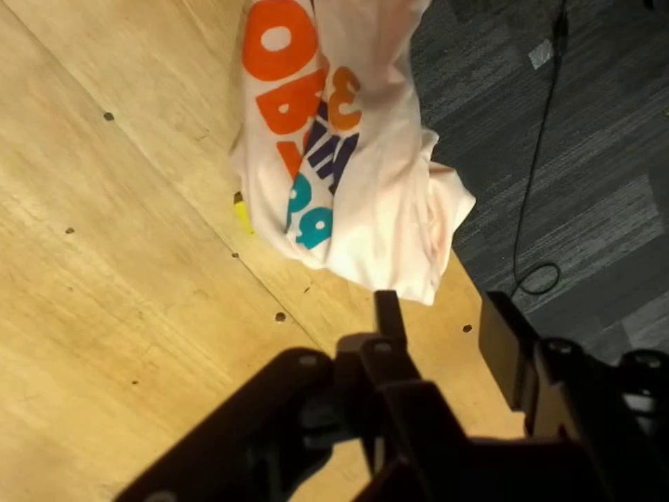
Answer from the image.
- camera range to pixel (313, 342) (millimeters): 435
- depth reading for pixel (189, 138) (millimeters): 337
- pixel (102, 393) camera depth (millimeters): 429
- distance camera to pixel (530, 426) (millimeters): 129
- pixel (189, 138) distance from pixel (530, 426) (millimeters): 279
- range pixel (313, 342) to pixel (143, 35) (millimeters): 260
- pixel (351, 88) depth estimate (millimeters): 306
